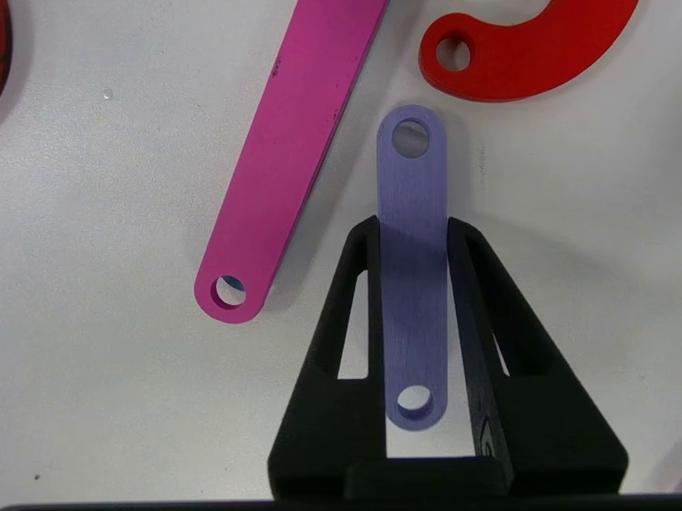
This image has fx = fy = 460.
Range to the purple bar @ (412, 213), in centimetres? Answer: 11.6
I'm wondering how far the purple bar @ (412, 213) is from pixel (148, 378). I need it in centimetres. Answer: 9.9
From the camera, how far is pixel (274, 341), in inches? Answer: 5.6
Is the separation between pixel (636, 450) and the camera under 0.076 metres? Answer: no
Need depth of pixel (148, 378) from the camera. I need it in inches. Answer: 5.9
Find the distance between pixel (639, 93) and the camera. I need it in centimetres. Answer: 11.6
